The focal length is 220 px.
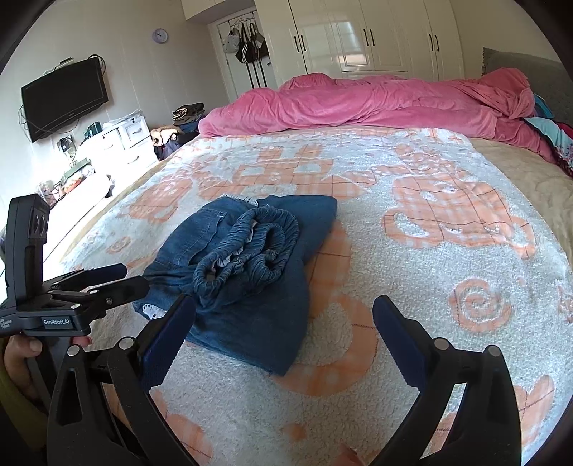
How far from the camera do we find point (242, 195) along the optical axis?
38.9cm

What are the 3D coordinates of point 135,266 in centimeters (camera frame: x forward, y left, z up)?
(29.3, 24.1, -4.8)

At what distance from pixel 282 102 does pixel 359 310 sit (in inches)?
30.14

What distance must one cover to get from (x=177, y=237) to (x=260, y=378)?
178mm

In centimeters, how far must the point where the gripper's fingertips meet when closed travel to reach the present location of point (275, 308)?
4.8

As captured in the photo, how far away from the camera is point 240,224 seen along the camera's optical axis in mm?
212

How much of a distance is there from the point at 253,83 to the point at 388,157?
3225mm

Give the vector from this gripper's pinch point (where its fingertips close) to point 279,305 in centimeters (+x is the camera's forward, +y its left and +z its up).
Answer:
(4.4, 0.5, -1.9)

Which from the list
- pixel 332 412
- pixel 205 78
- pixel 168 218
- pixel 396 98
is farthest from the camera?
pixel 205 78

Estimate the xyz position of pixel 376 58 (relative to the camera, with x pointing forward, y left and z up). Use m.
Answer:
(1.686, -1.026, 1.978)

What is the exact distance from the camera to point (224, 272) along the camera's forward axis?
7.24 inches

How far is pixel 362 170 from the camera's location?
0.370 meters

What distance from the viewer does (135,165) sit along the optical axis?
130.0 centimetres

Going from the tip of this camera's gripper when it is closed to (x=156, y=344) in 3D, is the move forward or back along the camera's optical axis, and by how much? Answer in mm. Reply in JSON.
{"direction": "back", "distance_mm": 64}

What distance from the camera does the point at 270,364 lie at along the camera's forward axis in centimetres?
13.9

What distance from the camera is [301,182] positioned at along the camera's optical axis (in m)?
0.382

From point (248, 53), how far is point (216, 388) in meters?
3.550

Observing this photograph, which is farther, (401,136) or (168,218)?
(401,136)

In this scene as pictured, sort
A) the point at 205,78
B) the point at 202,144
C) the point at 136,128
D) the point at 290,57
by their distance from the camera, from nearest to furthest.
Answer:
the point at 202,144 < the point at 136,128 < the point at 290,57 < the point at 205,78

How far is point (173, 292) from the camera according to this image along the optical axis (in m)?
0.173

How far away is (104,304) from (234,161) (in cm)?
50.5

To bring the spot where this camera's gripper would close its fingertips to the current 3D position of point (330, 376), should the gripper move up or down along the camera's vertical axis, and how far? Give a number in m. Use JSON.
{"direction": "down", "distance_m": 0.068}

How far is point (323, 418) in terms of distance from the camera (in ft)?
0.370

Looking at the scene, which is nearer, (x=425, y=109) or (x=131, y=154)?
(x=425, y=109)

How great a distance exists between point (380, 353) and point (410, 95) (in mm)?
812

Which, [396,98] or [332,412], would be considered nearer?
[332,412]

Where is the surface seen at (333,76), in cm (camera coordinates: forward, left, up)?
(199.9, -55.7, 184.2)
